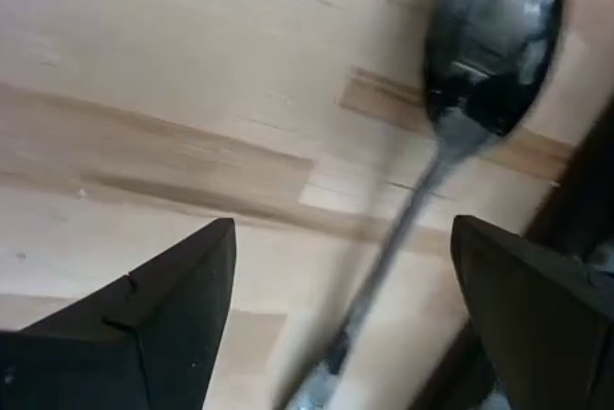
Follow the gripper's pointing line: does it get within 4 cm of the metal spoon seen at x=490, y=22? Write 1 for yes and 0 for no.
0
Advance the TCP 5.6 cm along its approach direction: would it remain short of the metal spoon seen at x=490, y=22? Write 1 for yes and 0 for no.
0
